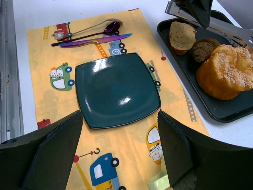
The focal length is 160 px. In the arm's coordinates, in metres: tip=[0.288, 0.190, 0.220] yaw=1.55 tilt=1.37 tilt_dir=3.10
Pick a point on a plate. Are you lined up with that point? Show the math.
Plate: at (116, 89)
Going straight down, the gripper lands at: (117, 149)
Error right in the picture ≈ -0.007 m
Error up in the picture ≈ 0.133 m
Picture right, in the arm's axes = (cos(yaw), sin(yaw)) = (cos(1.55), sin(1.55)) = (0.021, 1.000)
Picture up, in the arm's axes = (-sin(yaw), cos(yaw)) = (-1.000, 0.021)
Move = error right × picture right + error up × picture up = -0.007 × (0.021, 1.000) + 0.133 × (-1.000, 0.021) = (-0.133, -0.004) m
Goal = tip + move = (0.288, 0.190) + (-0.133, -0.004) = (0.155, 0.186) m
Distance to move = √((-0.133)² + (-0.004)²) = 0.133 m
Lined up (within 0.02 m)? 0.133 ≥ 0.02, so no
